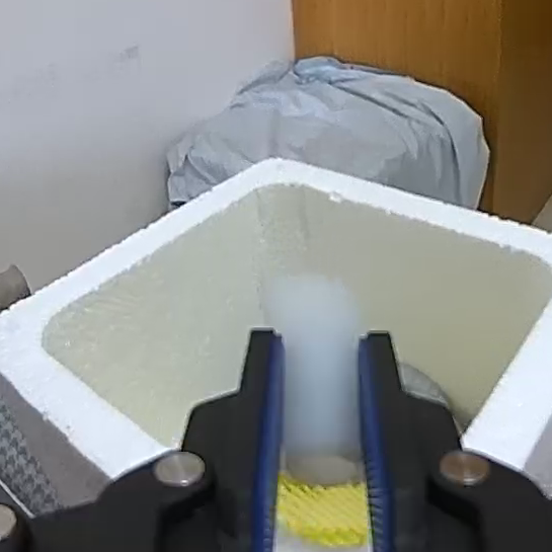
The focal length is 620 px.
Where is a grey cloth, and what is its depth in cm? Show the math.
Location: (331, 114)
Edges: (192, 130), (482, 132)
Apparent size = sqrt((482 - 192)^2 + (132 - 130)^2) = 290 px
Real size ≈ 66.6 cm
Distance from the camera = focal length * real size / apparent size = 620 * 66.6 / 290 = 142.4 cm
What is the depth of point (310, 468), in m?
0.110
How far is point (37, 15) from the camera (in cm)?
104.4
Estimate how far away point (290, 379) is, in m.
0.118
